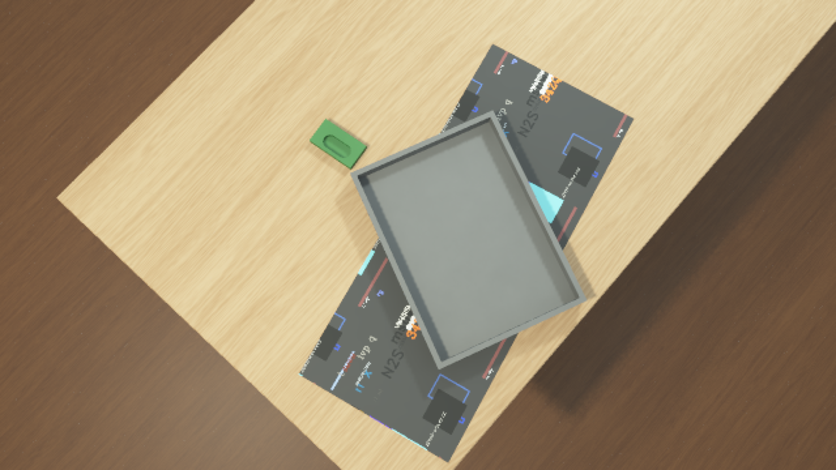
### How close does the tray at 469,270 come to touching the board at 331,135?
Approx. 13 mm

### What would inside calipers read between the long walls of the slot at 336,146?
Approx. 22 mm

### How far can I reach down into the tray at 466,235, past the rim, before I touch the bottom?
Approx. 24 mm

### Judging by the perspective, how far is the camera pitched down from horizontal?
Approx. 81 deg

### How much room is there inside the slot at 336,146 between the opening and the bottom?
Approx. 8 mm

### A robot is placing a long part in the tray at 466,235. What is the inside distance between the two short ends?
Approx. 315 mm

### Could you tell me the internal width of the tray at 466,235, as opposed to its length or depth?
Approx. 231 mm

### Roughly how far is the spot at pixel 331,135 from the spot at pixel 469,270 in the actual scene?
Approx. 312 mm

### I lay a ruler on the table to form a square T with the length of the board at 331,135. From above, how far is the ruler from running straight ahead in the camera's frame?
Approx. 35 deg

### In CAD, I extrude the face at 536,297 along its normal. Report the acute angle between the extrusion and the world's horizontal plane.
Approx. 90 deg

